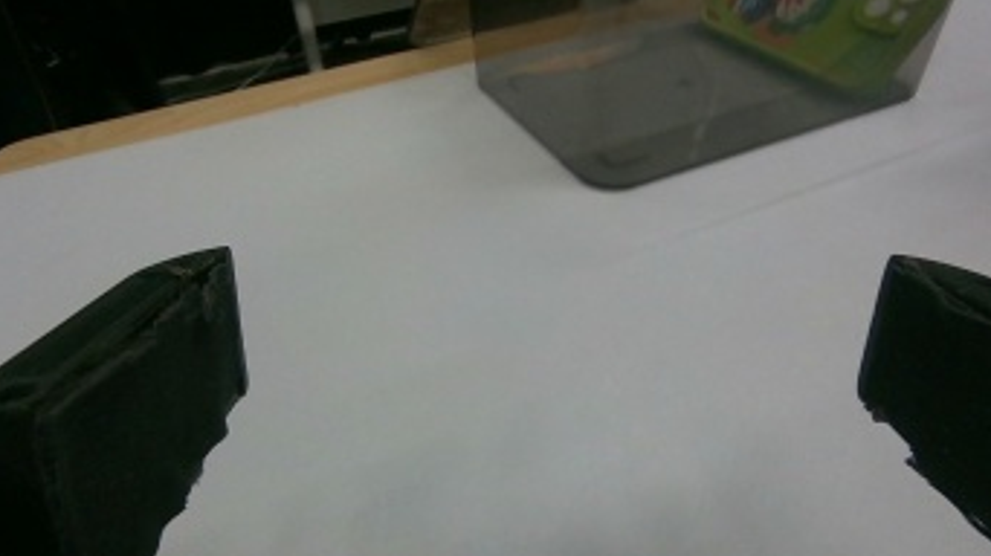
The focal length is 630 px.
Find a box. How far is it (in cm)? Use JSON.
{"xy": [693, 27], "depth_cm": 26.9}
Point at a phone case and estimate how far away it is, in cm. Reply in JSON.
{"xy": [833, 4], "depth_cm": 29.6}
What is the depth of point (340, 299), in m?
0.260
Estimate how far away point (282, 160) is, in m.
0.351
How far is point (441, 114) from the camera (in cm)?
38.4
